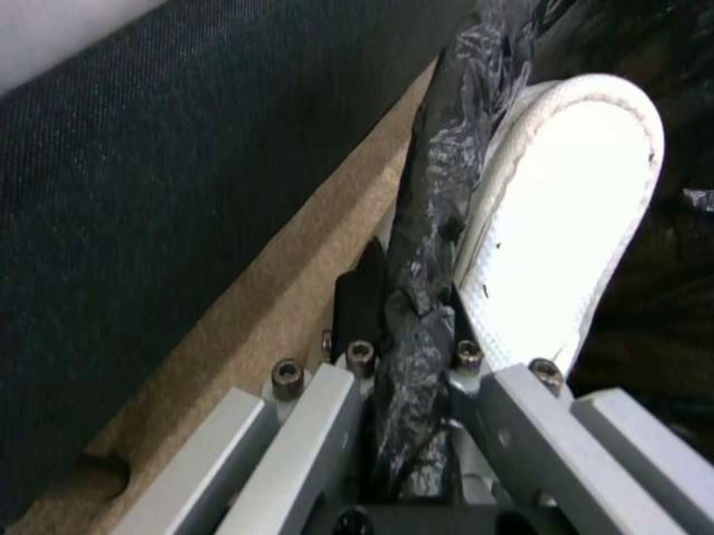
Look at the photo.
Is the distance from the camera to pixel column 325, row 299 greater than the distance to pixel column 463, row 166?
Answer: Yes
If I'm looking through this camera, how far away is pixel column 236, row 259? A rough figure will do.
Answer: Roughly 20 cm.
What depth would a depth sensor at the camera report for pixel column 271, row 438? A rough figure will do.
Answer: 8 cm, roughly.
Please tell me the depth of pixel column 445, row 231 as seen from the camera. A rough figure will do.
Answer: 10 cm or so.
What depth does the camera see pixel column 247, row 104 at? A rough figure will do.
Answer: 14 cm, roughly.
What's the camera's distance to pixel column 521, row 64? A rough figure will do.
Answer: It's 12 cm away.
